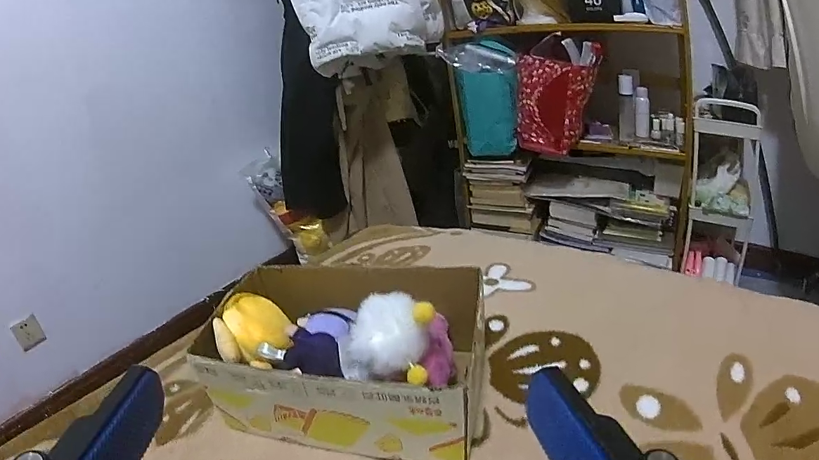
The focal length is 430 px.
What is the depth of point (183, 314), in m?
1.349
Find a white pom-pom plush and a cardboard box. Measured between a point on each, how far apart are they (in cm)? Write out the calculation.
White pom-pom plush: at (387, 341), depth ≈ 30.0 cm
Cardboard box: at (383, 421), depth ≈ 31.5 cm
Offset in the image plane ≈ 6.8 cm
Depth offset = 31.5 - 30.0 = 1.5 cm
Distance = sqrt(offset in the image plane^2 + depth offset^2) = sqrt(6.8^2 + 1.5^2) = 7.0 cm
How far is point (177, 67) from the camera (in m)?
1.182
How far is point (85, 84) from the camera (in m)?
0.996
